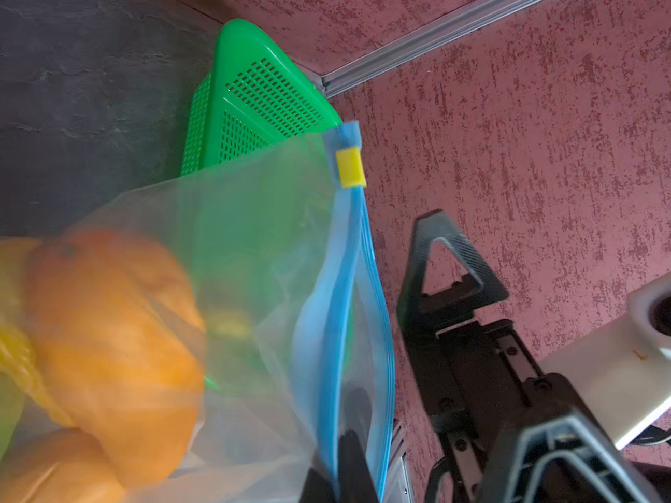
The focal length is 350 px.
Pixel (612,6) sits 20.9 inches from the camera.
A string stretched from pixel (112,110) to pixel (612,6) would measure 27.8 inches.
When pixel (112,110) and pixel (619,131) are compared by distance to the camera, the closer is pixel (112,110).
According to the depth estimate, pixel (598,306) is 23.1 inches from the camera.
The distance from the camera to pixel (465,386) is 7.2 inches.
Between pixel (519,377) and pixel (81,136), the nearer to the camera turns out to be pixel (519,377).
